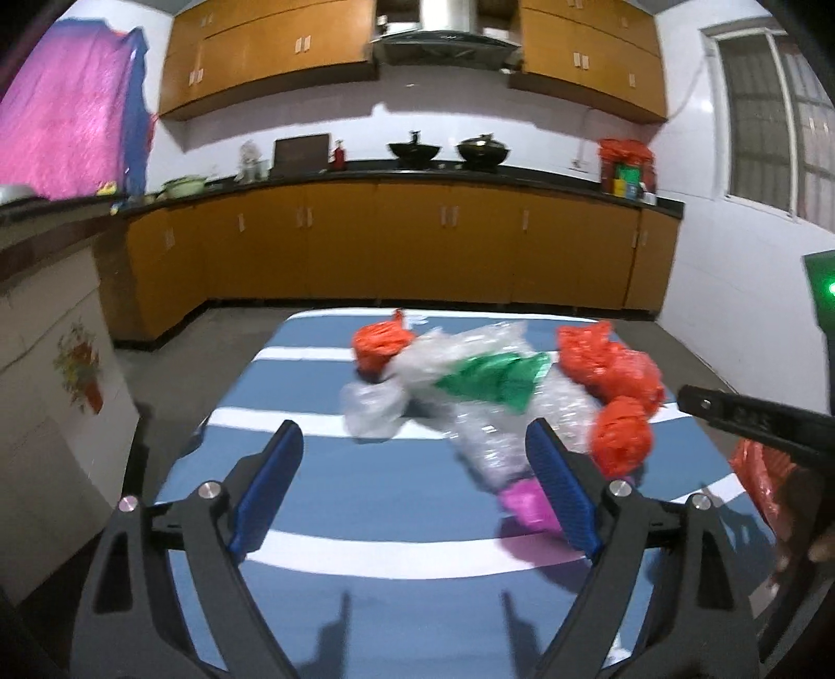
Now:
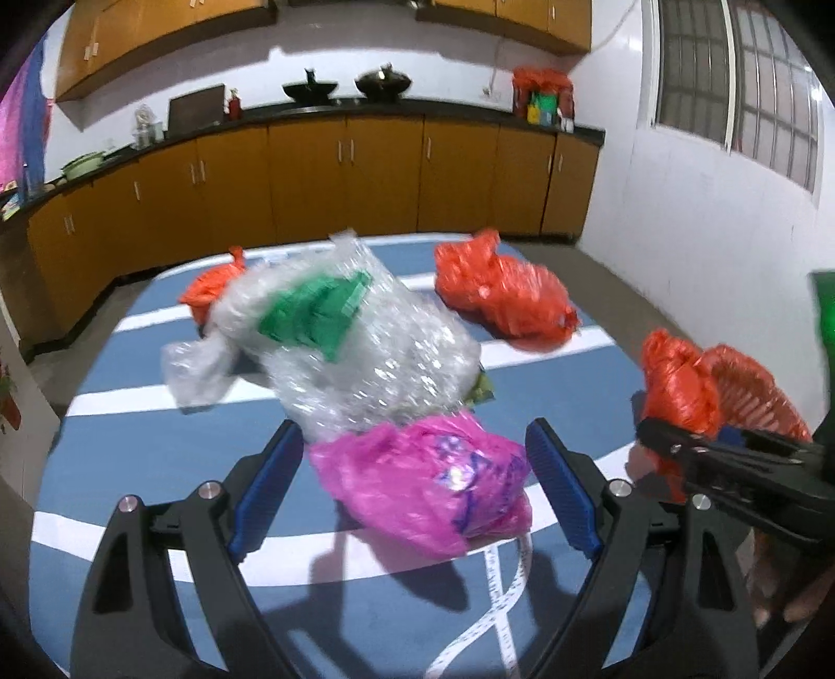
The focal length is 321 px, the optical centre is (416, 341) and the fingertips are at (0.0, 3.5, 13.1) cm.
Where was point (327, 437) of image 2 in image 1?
[507, 475]
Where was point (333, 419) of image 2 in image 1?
[512, 461]
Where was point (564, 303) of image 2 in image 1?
[656, 382]
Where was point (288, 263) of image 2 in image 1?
[469, 334]
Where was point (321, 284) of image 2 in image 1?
[509, 357]
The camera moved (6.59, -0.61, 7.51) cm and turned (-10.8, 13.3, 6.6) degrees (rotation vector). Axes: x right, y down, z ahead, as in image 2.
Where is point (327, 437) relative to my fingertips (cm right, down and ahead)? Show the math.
Same point in image 1: (507, 475)
Lens distortion: too large to triangulate
Depth by eye ~ 15.3 cm
Right of the camera ~ -4.5 cm
Down from the camera ~ 4.9 cm
From the fingertips = (right, down, depth) - fingertips = (-4.5, 4.9, 15.3) - (0.0, 3.5, 13.1) = (-4.5, 1.4, 2.2) cm
Would closing now pinch that exact spot? no
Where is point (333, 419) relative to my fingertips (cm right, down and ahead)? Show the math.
Same point in image 1: (512, 461)
Lens distortion: too large to triangulate
Depth by eye ~ 15.4 cm
Right of the camera ~ -4.1 cm
Down from the camera ~ 3.9 cm
From the fingertips = (right, down, depth) - fingertips = (-4.1, 3.9, 15.4) - (0.0, 3.5, 13.1) = (-4.1, 0.4, 2.3) cm
Would closing now pinch that exact spot? no
